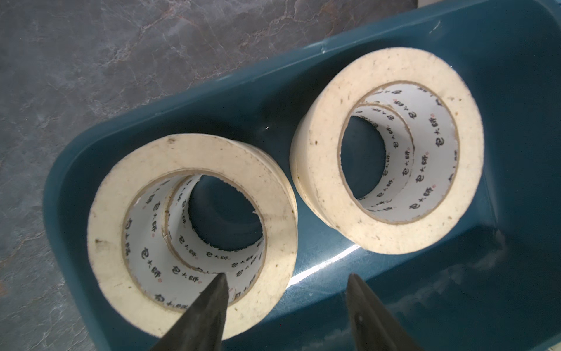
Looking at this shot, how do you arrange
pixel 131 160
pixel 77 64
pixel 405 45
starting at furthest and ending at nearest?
pixel 77 64 > pixel 405 45 > pixel 131 160

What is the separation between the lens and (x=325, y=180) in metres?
0.113

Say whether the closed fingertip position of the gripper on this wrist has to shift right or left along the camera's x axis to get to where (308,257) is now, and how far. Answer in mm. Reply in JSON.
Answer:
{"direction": "right", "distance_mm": 23}

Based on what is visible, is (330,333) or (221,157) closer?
(221,157)

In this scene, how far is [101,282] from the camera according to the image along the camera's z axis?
4.30 inches

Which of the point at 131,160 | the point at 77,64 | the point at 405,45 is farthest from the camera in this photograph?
the point at 77,64

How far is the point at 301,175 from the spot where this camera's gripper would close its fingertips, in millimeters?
61

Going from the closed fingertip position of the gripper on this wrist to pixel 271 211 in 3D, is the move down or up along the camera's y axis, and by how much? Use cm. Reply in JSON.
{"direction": "up", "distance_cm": 3.0}

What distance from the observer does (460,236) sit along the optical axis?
0.210 m

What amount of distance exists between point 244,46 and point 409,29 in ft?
0.431

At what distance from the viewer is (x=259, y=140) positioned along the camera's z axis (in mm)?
180

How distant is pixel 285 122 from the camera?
18.0cm

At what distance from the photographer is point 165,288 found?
4.80 inches

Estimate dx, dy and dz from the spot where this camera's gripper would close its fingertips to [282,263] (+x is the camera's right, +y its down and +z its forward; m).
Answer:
(-0.002, -0.001, 0.020)

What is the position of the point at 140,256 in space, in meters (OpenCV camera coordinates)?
(-0.088, 0.047, 0.118)

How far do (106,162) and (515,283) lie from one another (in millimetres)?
341

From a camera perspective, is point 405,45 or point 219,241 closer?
point 405,45

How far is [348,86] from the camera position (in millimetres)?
111

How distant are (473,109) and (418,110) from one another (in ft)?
0.093

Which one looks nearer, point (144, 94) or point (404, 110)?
point (404, 110)

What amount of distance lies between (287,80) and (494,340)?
9.77 inches

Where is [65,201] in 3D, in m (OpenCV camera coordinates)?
(-0.124, 0.015, 0.110)

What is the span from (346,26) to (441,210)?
17.0 cm

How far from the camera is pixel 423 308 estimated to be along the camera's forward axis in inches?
7.63

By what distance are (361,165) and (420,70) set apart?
0.296ft

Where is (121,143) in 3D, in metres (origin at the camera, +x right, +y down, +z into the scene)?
(-0.098, -0.017, 0.117)

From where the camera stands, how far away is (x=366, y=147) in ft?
0.626
